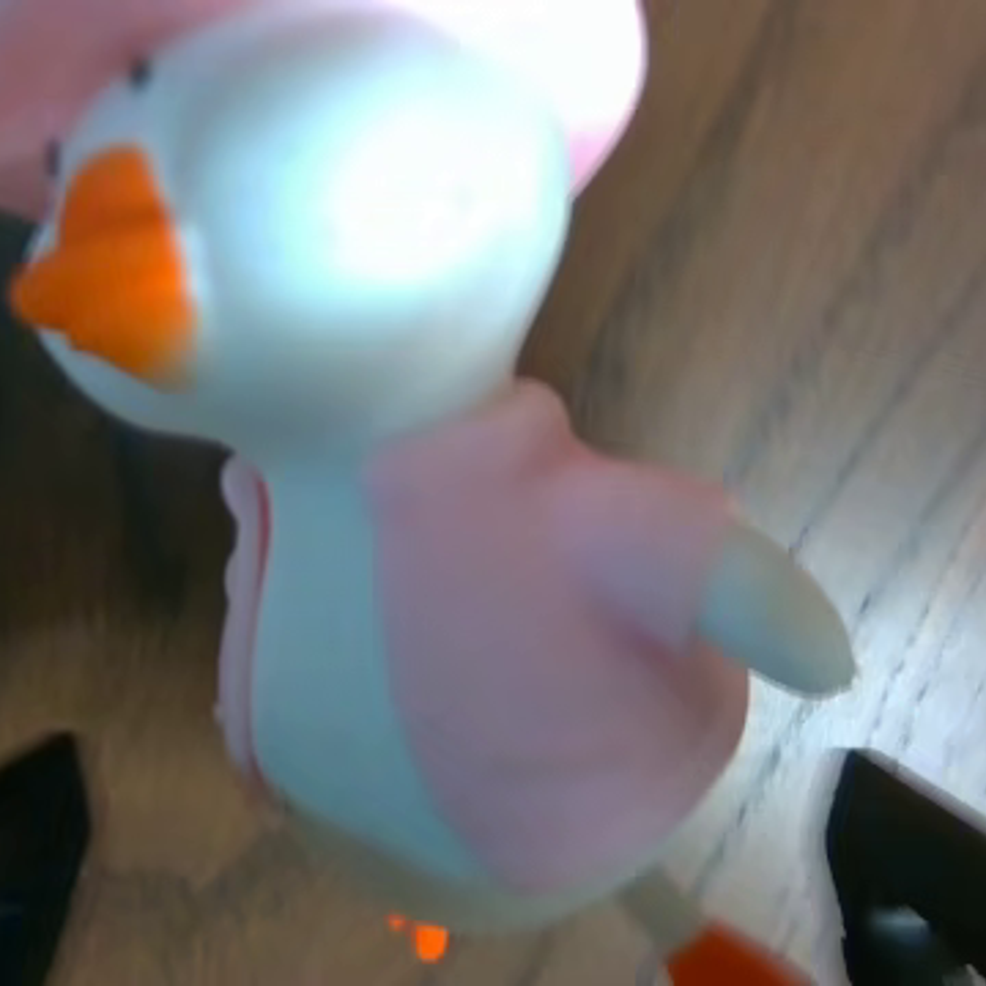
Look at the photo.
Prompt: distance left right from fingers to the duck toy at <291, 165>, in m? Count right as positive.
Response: -0.012

